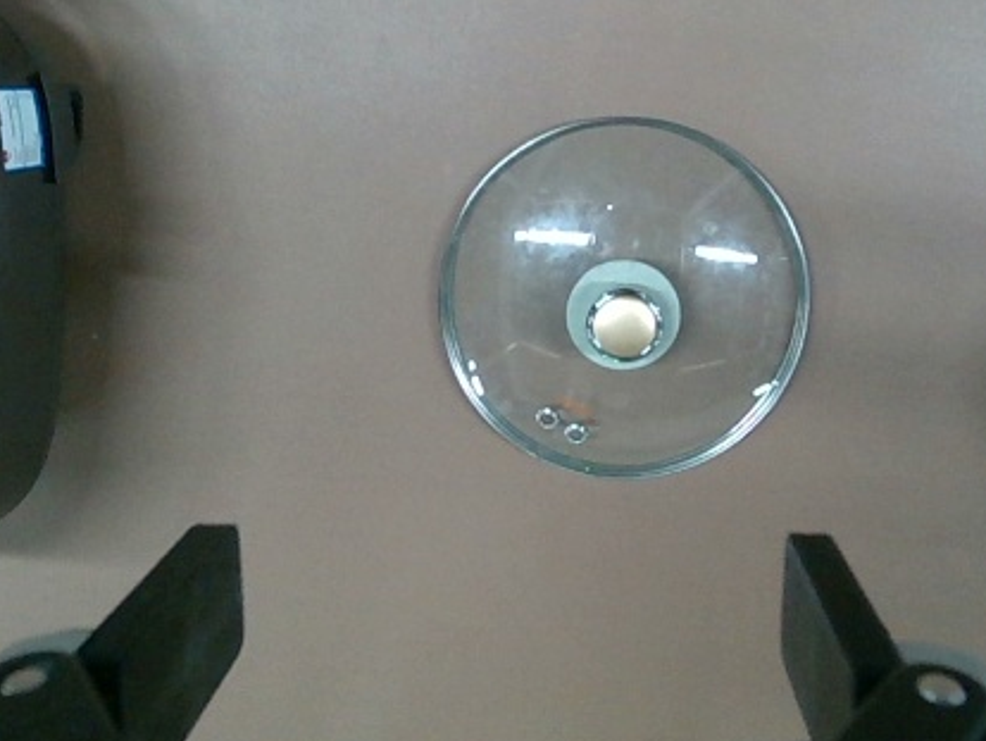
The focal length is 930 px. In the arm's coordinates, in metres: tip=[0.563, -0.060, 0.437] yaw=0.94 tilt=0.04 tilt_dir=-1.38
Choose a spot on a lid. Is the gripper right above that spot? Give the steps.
Lid: at (627, 296)
Spot straight below the gripper: (574, 251)
Gap right in the picture ≈ 0.032 m
Gap up in the picture ≈ -0.019 m
Picture right, in the arm's axes = (cos(yaw), sin(yaw)) = (cos(0.94), sin(0.94)) = (0.590, 0.808)
Picture up, in the arm's axes = (-sin(yaw), cos(yaw)) = (-0.808, 0.590)
Move = gap right × picture right + gap up × picture up = 0.032 × (0.590, 0.808) + (-0.019) × (-0.808, 0.590) = (0.034, 0.015) m
Goal = tip + move = (0.563, -0.060) + (0.034, 0.015) = (0.597, -0.045) m
Distance to move = √(0.034² + 0.015²) = 0.037 m
Lined up (within 0.02 m)? 0.037 ≥ 0.02, so no
